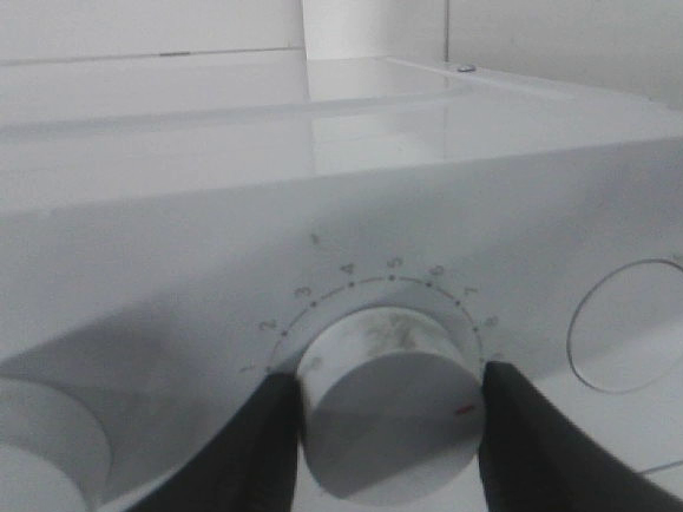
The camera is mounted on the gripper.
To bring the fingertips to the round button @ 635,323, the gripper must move 6 cm right, 1 cm up and 2 cm forward.
